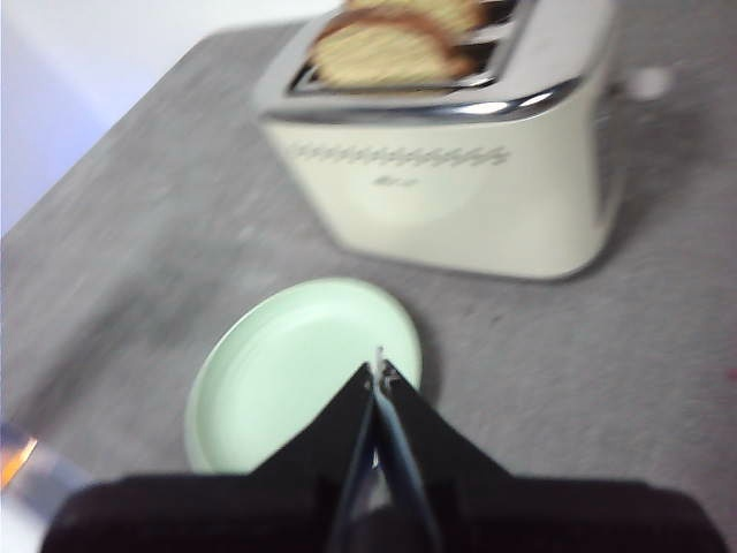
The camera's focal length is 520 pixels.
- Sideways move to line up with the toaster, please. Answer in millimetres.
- 70 millimetres right
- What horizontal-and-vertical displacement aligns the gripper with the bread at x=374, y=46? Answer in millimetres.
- 1 millimetre left, 88 millimetres up
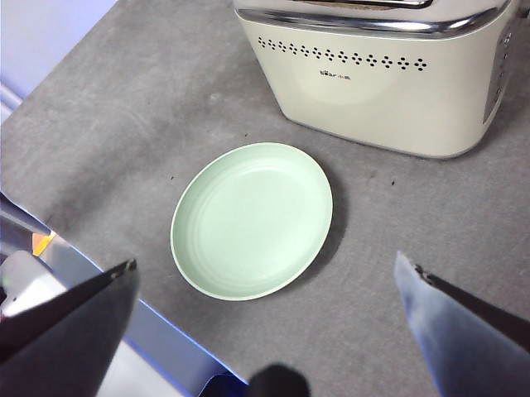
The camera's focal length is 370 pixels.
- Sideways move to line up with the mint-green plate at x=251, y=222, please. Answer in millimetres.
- 23 millimetres left
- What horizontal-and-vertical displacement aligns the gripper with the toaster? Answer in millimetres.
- 112 millimetres right, 53 millimetres up
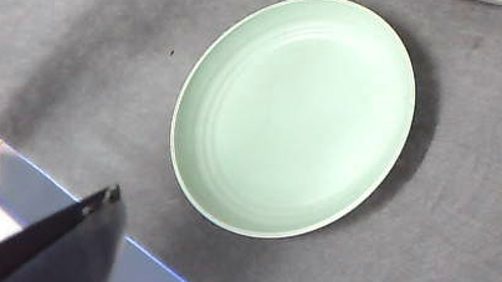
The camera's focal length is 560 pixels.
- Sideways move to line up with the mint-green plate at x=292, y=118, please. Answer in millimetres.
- 23 millimetres left
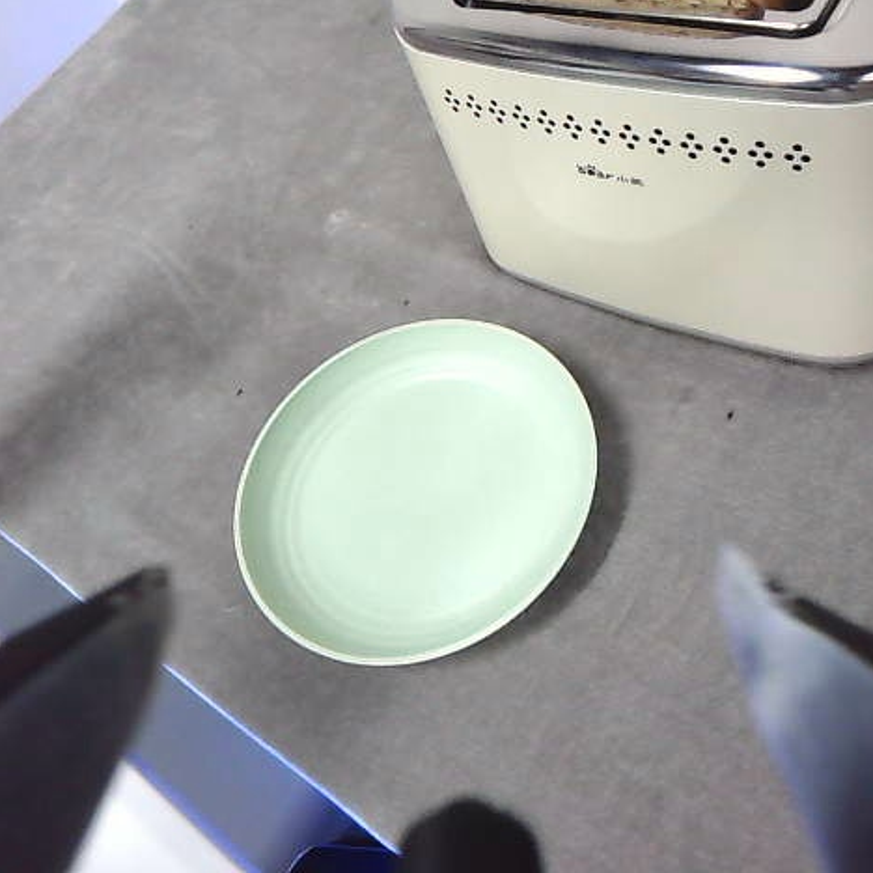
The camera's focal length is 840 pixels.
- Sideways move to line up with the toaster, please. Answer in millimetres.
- 118 millimetres right
